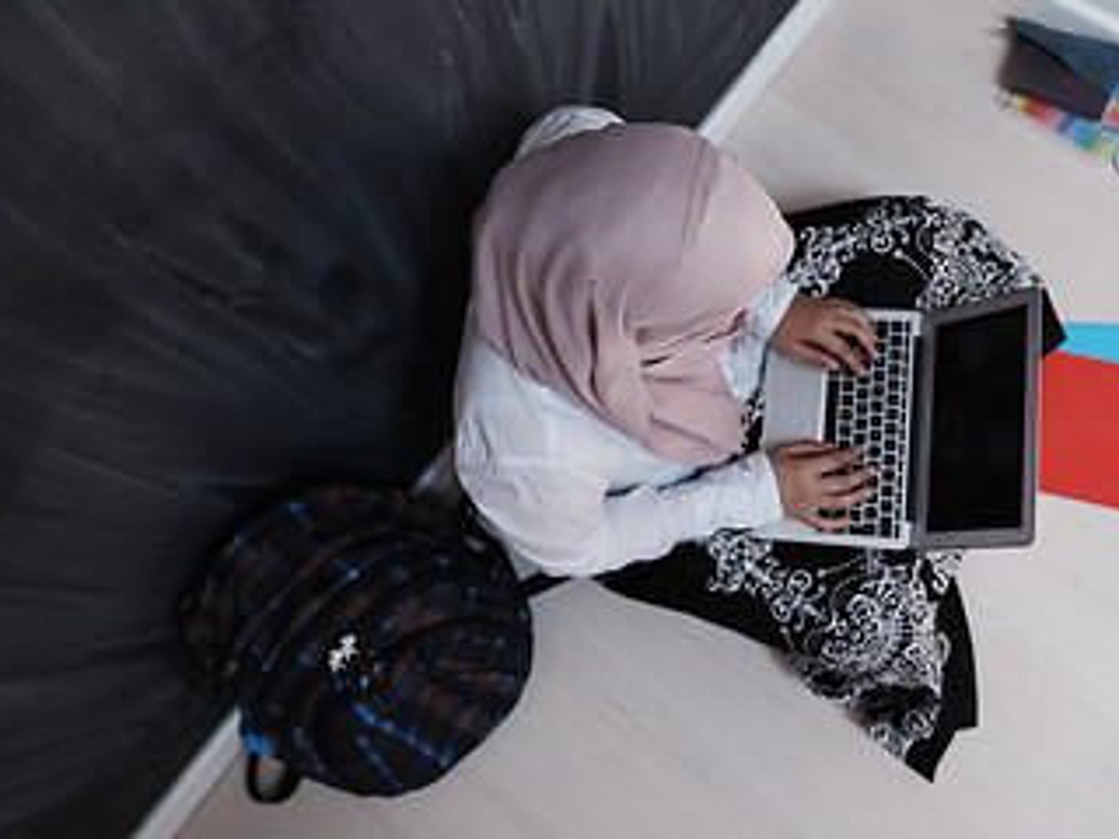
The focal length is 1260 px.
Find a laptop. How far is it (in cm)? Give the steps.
Position in the image: (924, 428)
Opposite edges: (757, 529), (1040, 368)
Span in pixels = sqrt((1040 - 757)**2 + (529 - 368)**2) = 326 px
True span ~ 40.6 cm
Depth = focal length * true span / span in pixels = 1260 * 40.6 / 326 = 156.9 cm
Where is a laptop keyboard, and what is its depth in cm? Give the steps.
Position in the image: (879, 428)
Opposite edges: (872, 533), (882, 323)
Span in pixels = sqrt((882 - 872)**2 + (533 - 323)**2) = 210 px
True span ~ 27.1 cm
Depth = focal length * true span / span in pixels = 1260 * 27.1 / 210 = 162.6 cm
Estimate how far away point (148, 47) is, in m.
1.024
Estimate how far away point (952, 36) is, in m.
2.076
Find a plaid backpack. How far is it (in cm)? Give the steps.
Position in the image: (361, 637)
Opposite edges: (180, 606), (529, 669)
Span in pixels = sqrt((529 - 180)**2 + (669 - 606)**2) = 355 px
True span ~ 41.7 cm
Depth = focal length * true span / span in pixels = 1260 * 41.7 / 355 = 148.0 cm
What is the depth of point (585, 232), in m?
1.202
